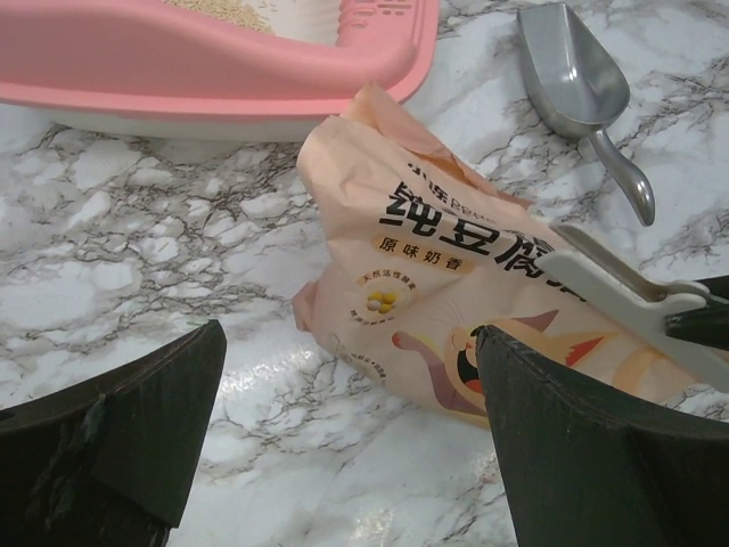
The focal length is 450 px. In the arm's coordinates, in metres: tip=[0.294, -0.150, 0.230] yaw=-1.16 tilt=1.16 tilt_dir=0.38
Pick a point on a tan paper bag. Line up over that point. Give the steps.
Tan paper bag: pixel (434, 250)
Going straight down, the gripper lands at: (338, 379)
Gap right in the image ≈ 0.045 m
Gap up in the image ≈ 0.053 m
Image right, in the arm's axes = (cos(yaw), sin(yaw)) = (cos(-1.16), sin(-1.16)) = (0.399, -0.917)
Image up, in the arm's axes = (-sin(yaw), cos(yaw)) = (0.917, 0.399)
Move = gap right × image right + gap up × image up = 0.045 × (0.399, -0.917) + 0.053 × (0.917, 0.399) = (0.067, -0.020) m
New position = tip + move = (0.294, -0.150) + (0.067, -0.020) = (0.361, -0.170) m
Length of the move = √(0.067² + (-0.020)²) = 0.070 m
Lined up before the move (within 0.02 m)? 0.070 ≥ 0.02, so no
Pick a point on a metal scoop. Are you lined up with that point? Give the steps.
Metal scoop: pixel (578, 91)
Going straight down, the gripper lands at: (338, 379)
Gap right in the image ≈ 0.229 m
Gap up in the image ≈ 0.275 m
Image right, in the arm's axes = (cos(yaw), sin(yaw)) = (cos(-1.16), sin(-1.16)) = (0.399, -0.917)
Image up, in the arm's axes = (-sin(yaw), cos(yaw)) = (0.917, 0.399)
Move = gap right × image right + gap up × image up = 0.229 × (0.399, -0.917) + 0.275 × (0.917, 0.399) = (0.344, -0.100) m
New position = tip + move = (0.294, -0.150) + (0.344, -0.100) = (0.638, -0.250) m
Length of the move = √(0.344² + (-0.100)²) = 0.358 m
Lined up (within 0.02 m)? 0.358 ≥ 0.02, so no
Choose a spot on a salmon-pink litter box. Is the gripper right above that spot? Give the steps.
Salmon-pink litter box: pixel (128, 67)
Going straight down, the gripper lands at: (338, 379)
Gap right in the image ≈ -0.143 m
Gap up in the image ≈ 0.191 m
Image right, in the arm's axes = (cos(yaw), sin(yaw)) = (cos(-1.16), sin(-1.16)) = (0.399, -0.917)
Image up, in the arm's axes = (-sin(yaw), cos(yaw)) = (0.917, 0.399)
Move = gap right × image right + gap up × image up = -0.143 × (0.399, -0.917) + 0.191 × (0.917, 0.399) = (0.118, 0.207) m
New position = tip + move = (0.294, -0.150) + (0.118, 0.207) = (0.412, 0.057) m
Length of the move = √(0.118² + 0.207²) = 0.238 m
Lined up (within 0.02 m)? 0.238 ≥ 0.02, so no
